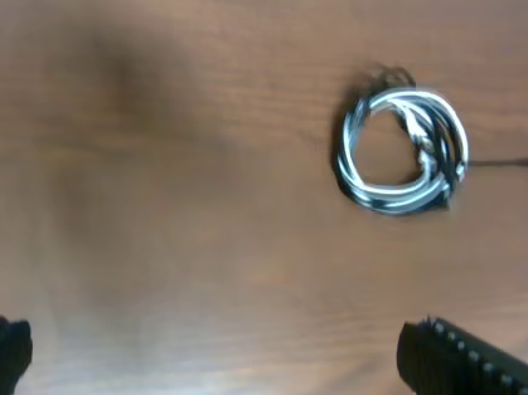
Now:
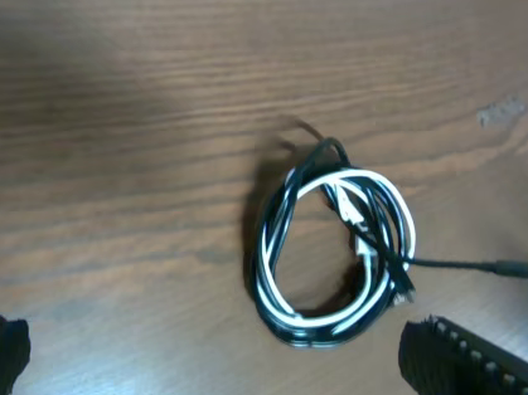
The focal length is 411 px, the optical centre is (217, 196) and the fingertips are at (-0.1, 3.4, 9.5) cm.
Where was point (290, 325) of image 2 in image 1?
[360, 188]
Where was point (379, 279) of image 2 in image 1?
[435, 177]
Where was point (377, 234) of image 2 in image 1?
[437, 147]
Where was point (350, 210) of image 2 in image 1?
[416, 127]
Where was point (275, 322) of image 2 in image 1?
[350, 185]
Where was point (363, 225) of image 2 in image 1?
[426, 138]
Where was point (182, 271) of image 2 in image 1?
[288, 140]
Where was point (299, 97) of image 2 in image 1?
[385, 49]
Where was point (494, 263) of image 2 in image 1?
[526, 159]
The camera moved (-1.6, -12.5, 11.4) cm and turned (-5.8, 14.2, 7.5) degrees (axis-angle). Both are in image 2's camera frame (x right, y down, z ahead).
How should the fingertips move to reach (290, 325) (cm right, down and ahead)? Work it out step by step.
In image 1: (360, 188)
Lens distortion: small
With the camera's turn undone = (360, 188) rotated by (5.8, -14.2, -7.5) degrees = (249, 136)
Shift in y = 136 - 325 = -189 px
Pixels from centre = 136 - 196 = -60 px
Depth = (focal length * move down - pixels from centre * move ahead) / shift = (411 * (-12.5) - (-60) * 11.4) / (-189) = (-5137.5 - (-684)) / (-189) = -4453.5 / (-189) = 23.6 cm
Right of the camera = (x - centre x) * depth / focal length = (290 - 217) * 23.6 / 411 = 4.2 cm
Down from the camera = (y - centre y) * depth / focal length = (325 - 196) * 23.6 / 411 = 7.4 cm
From the fingertips = (right, down, depth) - fingertips = (4.2, 7.4, 23.6) - (-0.1, 3.4, 9.5) = (4.3, 4.0, 14.1) cm
Would the fingertips close on that exact spot? no
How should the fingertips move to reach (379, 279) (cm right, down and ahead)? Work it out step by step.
In image 1: (435, 177)
Lens distortion: small
With the camera's turn undone = (435, 177) rotated by (5.8, -14.2, -7.5) degrees = (313, 119)
Shift in y = 119 - 279 = -160 px
Pixels from centre = 119 - 196 = -77 px
Depth = (focal length * move down - pixels from centre * move ahead) / shift = (411 * (-12.5) - (-77) * 11.4) / (-160) = (-5137.5 - (-877.8)) / (-160) = -4259.7 / (-160) = 26.6 cm
Right of the camera = (x - centre x) * depth / focal length = (379 - 217) * 26.6 / 411 = 10.5 cm
Down from the camera = (y - centre y) * depth / focal length = (279 - 196) * 26.6 / 411 = 5.4 cm
From the fingertips = (right, down, depth) - fingertips = (10.5, 5.4, 26.6) - (-0.1, 3.4, 9.5) = (10.6, 2.0, 17.1) cm
Would the fingertips close on that exact spot? no
